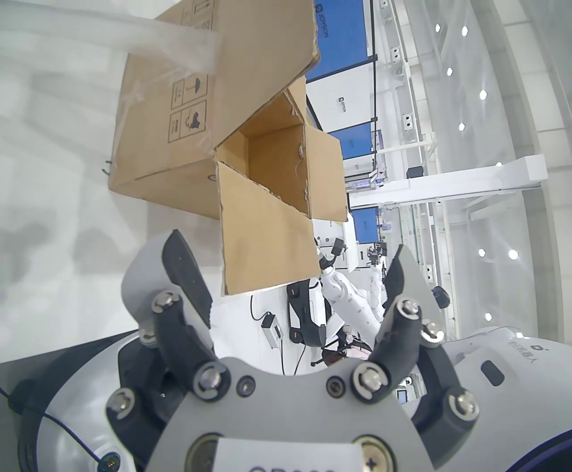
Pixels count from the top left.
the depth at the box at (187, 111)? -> approx. 0.7 feet
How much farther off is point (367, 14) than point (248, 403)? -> approx. 6.5 feet
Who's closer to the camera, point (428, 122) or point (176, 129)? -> point (176, 129)
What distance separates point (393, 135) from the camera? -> approx. 18.3 feet
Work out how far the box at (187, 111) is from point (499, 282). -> approx. 22.3 feet
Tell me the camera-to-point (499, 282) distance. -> approx. 15.4 feet
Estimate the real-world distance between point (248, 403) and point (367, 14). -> approx. 10.5 feet
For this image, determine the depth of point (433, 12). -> approx. 15.5 feet
